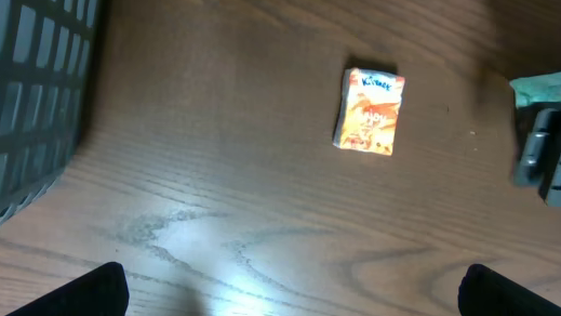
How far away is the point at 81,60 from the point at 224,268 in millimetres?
216

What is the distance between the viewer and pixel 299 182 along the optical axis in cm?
34.0

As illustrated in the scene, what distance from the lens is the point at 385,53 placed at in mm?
336

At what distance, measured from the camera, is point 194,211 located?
33.0cm

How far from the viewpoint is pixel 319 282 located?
0.35 meters

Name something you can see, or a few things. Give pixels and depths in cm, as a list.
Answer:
- orange packet [371, 110]: 31.0 cm

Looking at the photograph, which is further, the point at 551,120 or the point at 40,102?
the point at 551,120

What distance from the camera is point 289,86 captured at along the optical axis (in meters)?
0.33

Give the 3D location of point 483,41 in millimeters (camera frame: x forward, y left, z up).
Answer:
(348, -206, 118)

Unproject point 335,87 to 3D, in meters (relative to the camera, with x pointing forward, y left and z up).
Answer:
(0.334, -0.053, 0.067)

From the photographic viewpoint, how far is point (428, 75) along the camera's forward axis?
345mm

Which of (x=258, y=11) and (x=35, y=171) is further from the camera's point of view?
(x=258, y=11)

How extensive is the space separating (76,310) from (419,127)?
1.101ft

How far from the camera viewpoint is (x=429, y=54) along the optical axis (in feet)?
1.12

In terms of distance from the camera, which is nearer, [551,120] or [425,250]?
[551,120]

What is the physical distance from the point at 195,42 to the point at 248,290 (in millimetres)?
239

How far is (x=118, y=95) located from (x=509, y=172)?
15.74 inches

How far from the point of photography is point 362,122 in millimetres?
310
